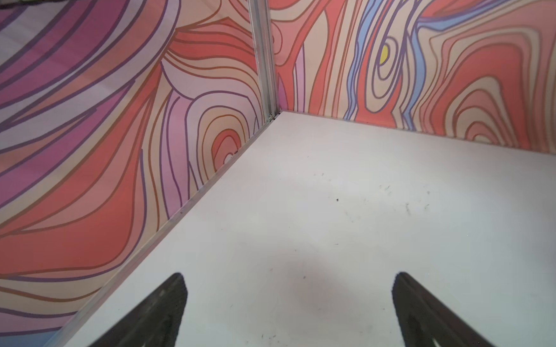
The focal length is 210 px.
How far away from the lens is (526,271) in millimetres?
225

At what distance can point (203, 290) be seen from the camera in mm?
257

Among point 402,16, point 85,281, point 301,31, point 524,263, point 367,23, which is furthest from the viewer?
point 301,31

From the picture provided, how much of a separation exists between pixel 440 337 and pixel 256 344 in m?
0.198

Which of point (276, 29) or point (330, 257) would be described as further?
point (276, 29)

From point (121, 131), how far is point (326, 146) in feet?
1.109

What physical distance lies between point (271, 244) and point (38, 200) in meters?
0.261

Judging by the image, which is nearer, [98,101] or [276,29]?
[98,101]

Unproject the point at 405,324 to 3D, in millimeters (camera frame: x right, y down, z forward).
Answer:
(51, 56, 85)

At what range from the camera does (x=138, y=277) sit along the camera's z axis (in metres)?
0.278

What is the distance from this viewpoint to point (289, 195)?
13.61 inches

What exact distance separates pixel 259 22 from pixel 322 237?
44.7cm

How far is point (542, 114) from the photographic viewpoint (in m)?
0.348

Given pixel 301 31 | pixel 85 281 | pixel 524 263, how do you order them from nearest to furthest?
pixel 524 263, pixel 85 281, pixel 301 31

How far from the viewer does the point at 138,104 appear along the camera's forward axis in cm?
30.7

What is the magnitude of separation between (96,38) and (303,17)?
36.9cm

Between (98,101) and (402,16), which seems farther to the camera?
(402,16)

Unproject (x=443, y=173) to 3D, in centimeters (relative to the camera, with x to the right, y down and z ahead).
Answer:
(27.7, 0.0, 34.1)

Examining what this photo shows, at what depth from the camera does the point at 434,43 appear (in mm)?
368

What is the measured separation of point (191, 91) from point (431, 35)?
441mm

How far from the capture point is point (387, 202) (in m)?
0.315

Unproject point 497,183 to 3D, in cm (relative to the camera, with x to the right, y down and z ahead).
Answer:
(34.2, 1.4, 31.3)

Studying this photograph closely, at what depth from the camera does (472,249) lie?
0.819ft
